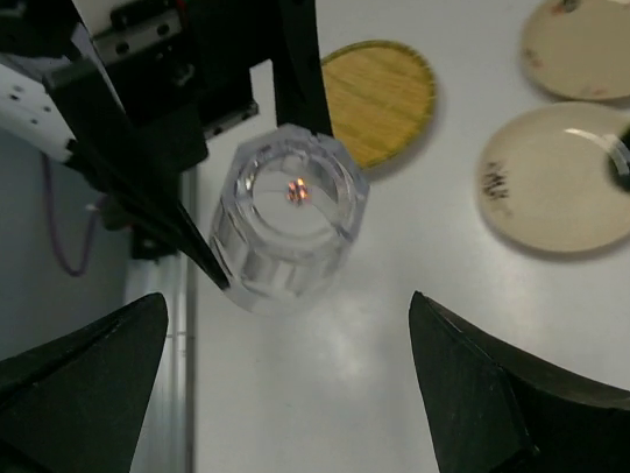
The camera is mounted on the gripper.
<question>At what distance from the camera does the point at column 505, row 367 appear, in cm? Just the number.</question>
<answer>8.7</answer>
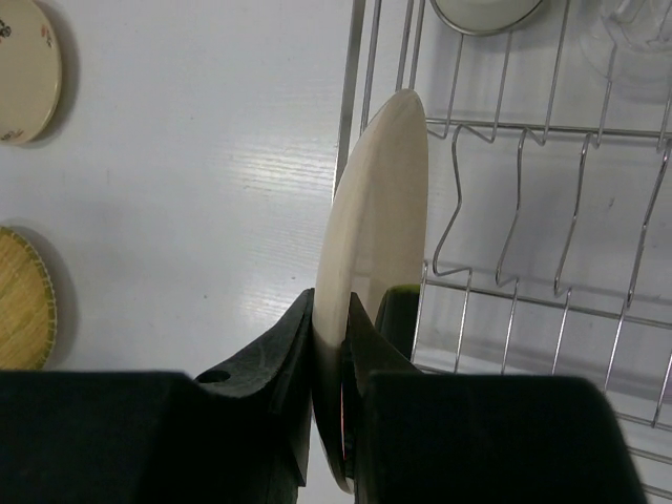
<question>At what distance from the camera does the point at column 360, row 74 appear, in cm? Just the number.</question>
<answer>31.4</answer>
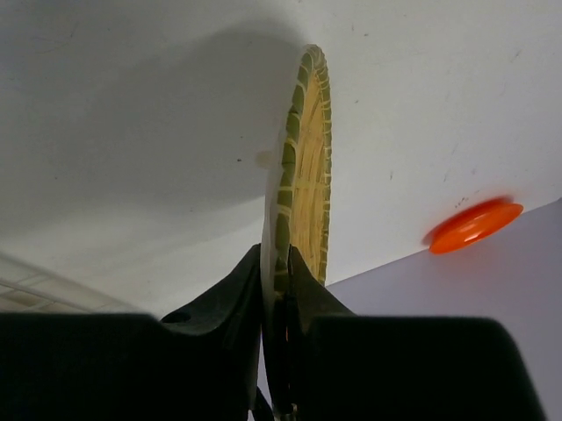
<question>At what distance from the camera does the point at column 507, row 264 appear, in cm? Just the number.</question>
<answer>58.0</answer>
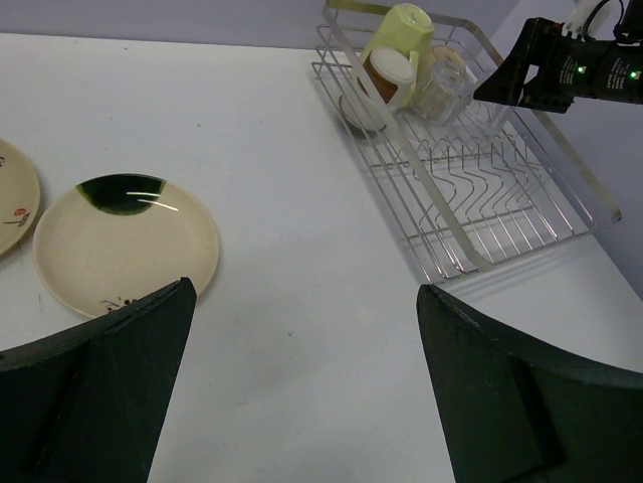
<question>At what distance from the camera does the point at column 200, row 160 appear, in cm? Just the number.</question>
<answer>44.3</answer>
